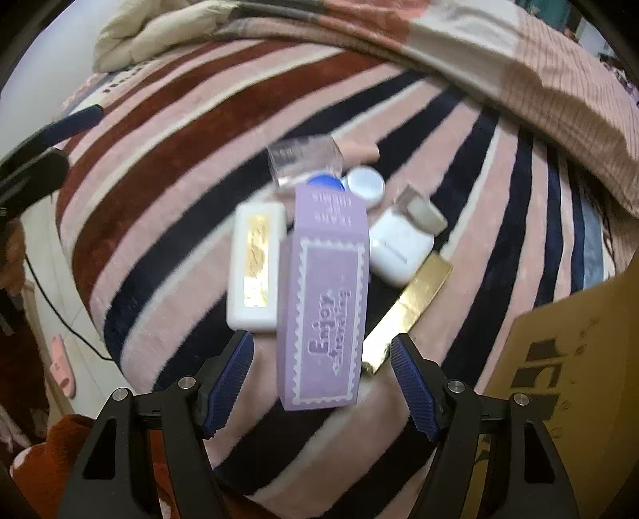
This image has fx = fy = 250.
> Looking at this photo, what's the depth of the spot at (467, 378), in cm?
13.4 centimetres
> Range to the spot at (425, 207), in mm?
149 millimetres
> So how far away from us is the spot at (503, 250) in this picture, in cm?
17.1 centimetres
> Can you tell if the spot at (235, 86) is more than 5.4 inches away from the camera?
yes
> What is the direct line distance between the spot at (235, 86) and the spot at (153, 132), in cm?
11.5 centimetres
